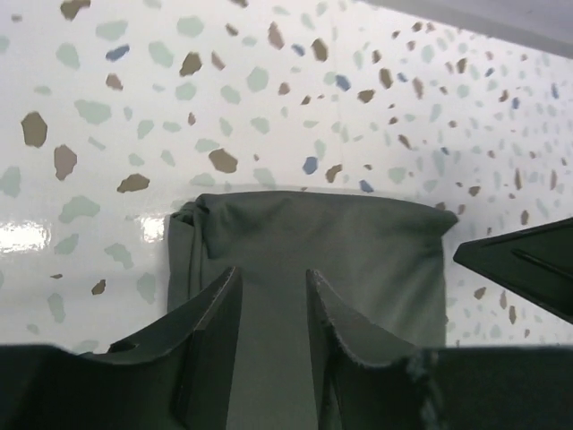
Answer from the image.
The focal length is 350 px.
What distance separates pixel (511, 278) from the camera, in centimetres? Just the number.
22.1
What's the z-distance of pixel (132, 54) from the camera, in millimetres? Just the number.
226
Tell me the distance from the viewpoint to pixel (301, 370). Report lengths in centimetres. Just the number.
25.9
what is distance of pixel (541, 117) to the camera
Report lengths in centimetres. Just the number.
42.8
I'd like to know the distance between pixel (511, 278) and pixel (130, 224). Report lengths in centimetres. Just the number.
24.5
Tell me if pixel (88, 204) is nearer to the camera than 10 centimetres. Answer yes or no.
No.
